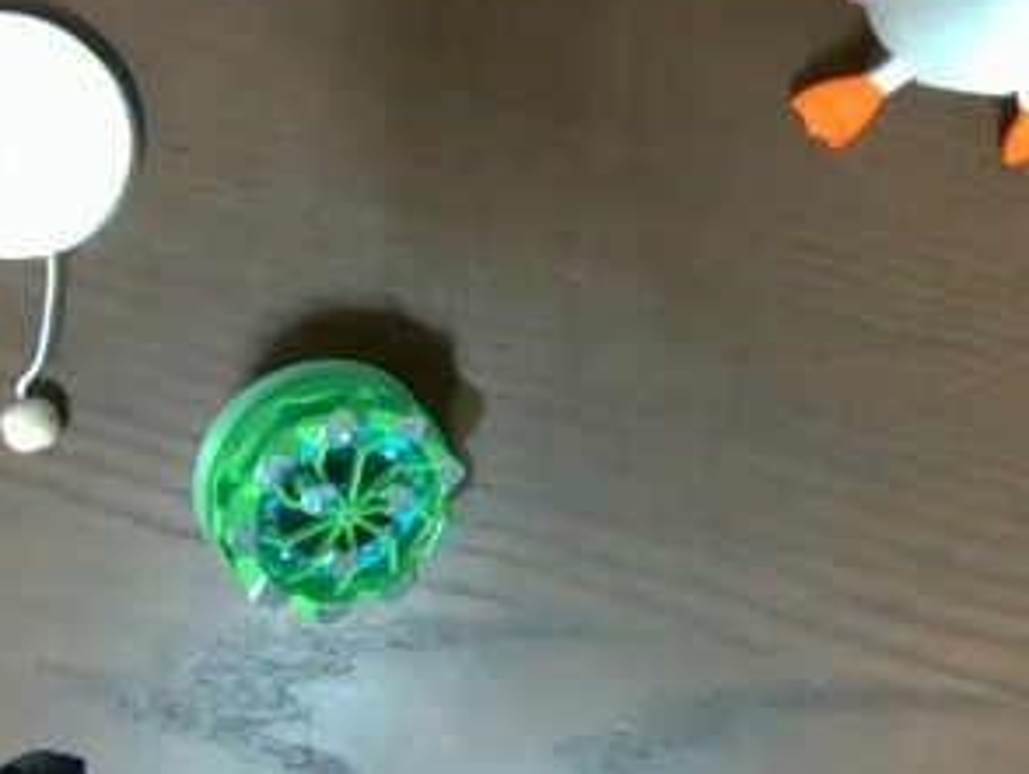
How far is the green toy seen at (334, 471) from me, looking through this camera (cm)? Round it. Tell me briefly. The green toy seen at (334, 471) sits 23 centimeters from the camera.
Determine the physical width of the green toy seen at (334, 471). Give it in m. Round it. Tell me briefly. The real-world width of the green toy seen at (334, 471) is close to 0.05 meters.
